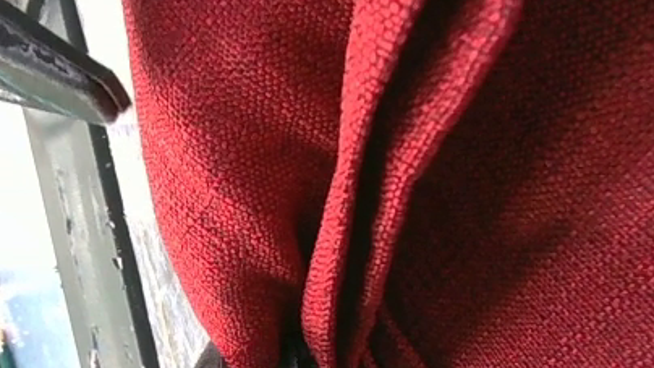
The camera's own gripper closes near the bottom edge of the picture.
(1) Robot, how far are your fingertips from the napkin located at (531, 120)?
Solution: 8.5 cm
